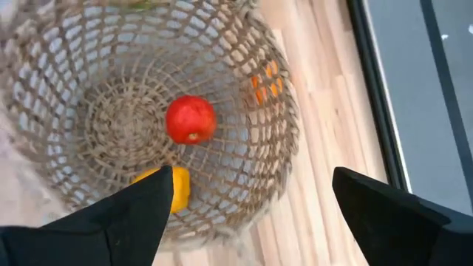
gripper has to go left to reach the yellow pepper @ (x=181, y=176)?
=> yes
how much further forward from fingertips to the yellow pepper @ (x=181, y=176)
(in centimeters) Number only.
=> 22.0
